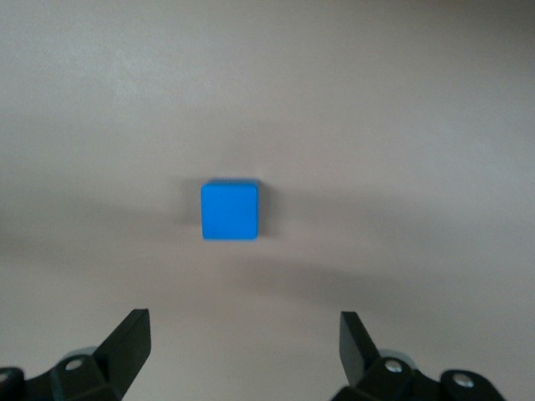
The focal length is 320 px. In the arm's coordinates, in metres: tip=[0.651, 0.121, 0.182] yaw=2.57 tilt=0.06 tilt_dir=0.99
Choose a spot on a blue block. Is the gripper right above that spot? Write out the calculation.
Blue block: at (229, 200)
Where the gripper would land: (257, 229)
Gap right in the image ≈ -0.022 m
Gap up in the image ≈ 0.040 m
Image right, in the arm's axes = (cos(yaw), sin(yaw)) = (cos(2.57), sin(2.57)) = (-0.841, 0.541)
Image up, in the arm's axes = (-sin(yaw), cos(yaw)) = (-0.541, -0.841)
Move = gap right × image right + gap up × image up = -0.022 × (-0.841, 0.541) + 0.040 × (-0.541, -0.841) = (-0.003, -0.046) m
Target = tip + move = (0.651, 0.121) + (-0.003, -0.046) = (0.648, 0.075) m
Length of the move = √((-0.003)² + (-0.046)²) = 0.046 m
Lined up (within 0.02 m)? 0.046 ≥ 0.02, so no
